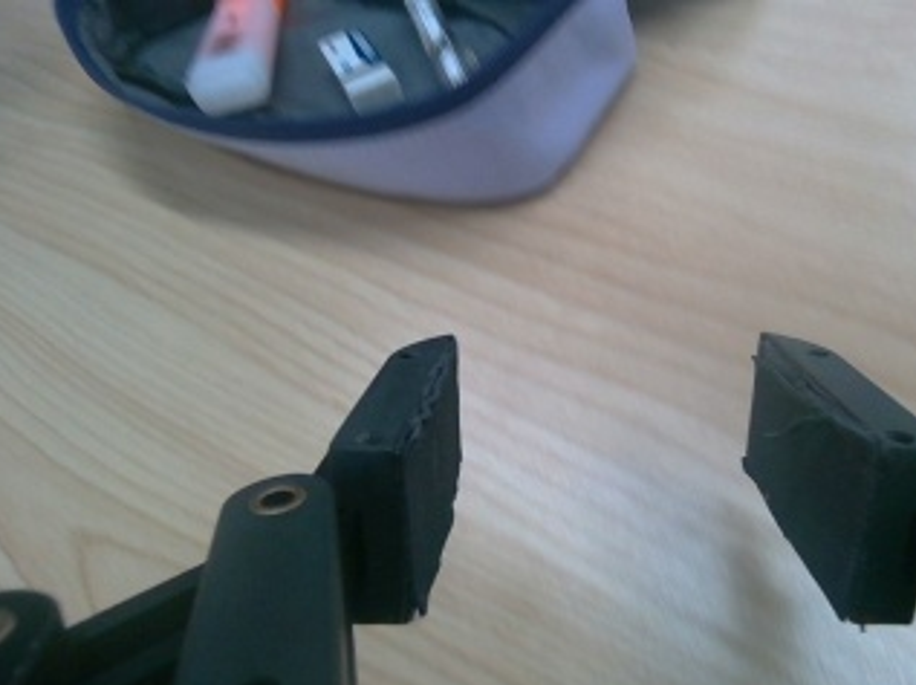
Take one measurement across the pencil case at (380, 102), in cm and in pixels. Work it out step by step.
True size ≈ 15.8 cm
Edges: (122, 102), (614, 102)
Size in the image = 614 - 122 = 492 px
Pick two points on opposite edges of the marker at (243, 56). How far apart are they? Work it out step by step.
True size ≈ 2.7 cm
Edges: (197, 49), (274, 62)
Size in the image = sqrt((274 - 197)^2 + (62 - 49)^2) = 78 px
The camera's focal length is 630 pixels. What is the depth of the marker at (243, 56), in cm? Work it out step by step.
Depth = focal length * true size / size in the image = 630 * 2.7 / 78 = 21.8 cm
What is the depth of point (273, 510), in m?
0.064
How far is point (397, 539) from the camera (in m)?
0.071
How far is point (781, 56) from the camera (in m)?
0.217
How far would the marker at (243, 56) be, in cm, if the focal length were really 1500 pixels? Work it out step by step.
Depth = focal length * true size / size in the image = 1500 * 2.7 / 78 = 51.9 cm
